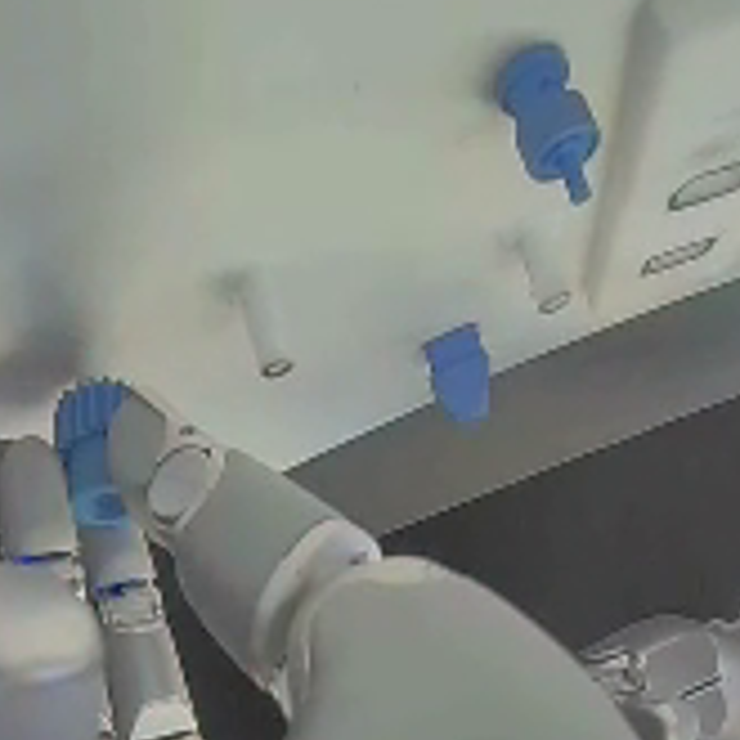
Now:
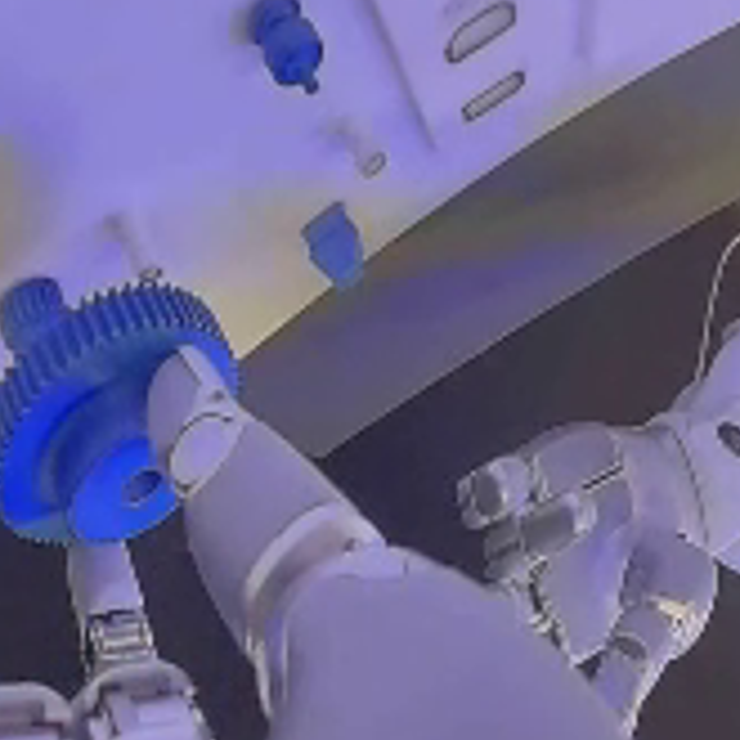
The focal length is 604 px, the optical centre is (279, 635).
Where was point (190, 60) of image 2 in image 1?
[419, 99]
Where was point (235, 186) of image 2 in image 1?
[387, 277]
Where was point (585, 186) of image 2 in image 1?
[682, 350]
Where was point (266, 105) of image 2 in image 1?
[465, 189]
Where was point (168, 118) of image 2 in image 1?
[358, 168]
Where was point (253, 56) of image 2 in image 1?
[493, 121]
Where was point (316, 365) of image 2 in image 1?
[368, 477]
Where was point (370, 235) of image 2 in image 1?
[493, 364]
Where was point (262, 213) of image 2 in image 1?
[396, 313]
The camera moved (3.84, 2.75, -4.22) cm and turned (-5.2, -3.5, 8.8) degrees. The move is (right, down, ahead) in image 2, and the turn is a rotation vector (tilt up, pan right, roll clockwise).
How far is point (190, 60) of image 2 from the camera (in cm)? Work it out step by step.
In image 1: (419, 99)
Lens distortion: too large to triangulate
Depth by eye ≈ 12.0 cm
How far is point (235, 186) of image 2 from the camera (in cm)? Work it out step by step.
In image 1: (387, 277)
Lens distortion: too large to triangulate
Depth by eye ≈ 17.7 cm
